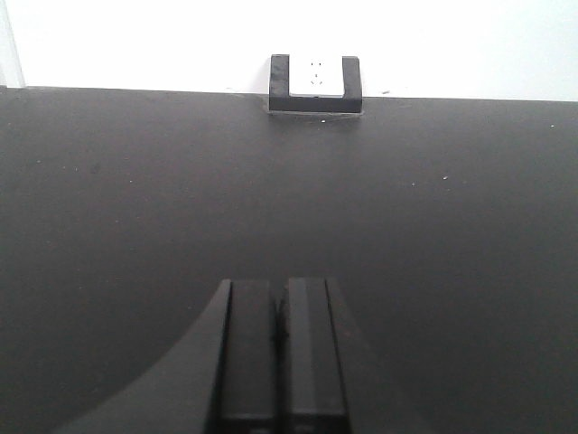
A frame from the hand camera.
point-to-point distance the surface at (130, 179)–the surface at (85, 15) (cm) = 37.8
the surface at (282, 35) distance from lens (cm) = 73.6
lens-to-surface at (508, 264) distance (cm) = 37.8
